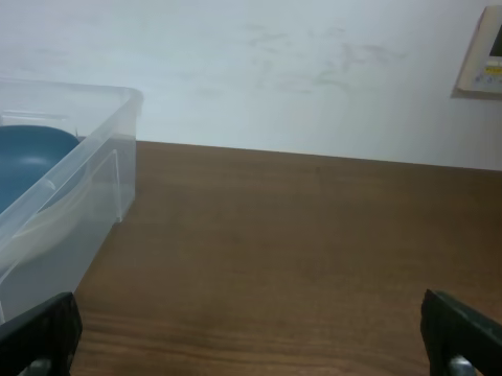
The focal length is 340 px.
Question: how much to nudge the hand left or right for the container @ (21,262)
In inches, please. A rough figure will do. Count left as positive.
Answer: 5

Question: How far forward of the tool tip is the container @ (21,262), along the tool axis in inches? A rough figure will do.
Answer: 4

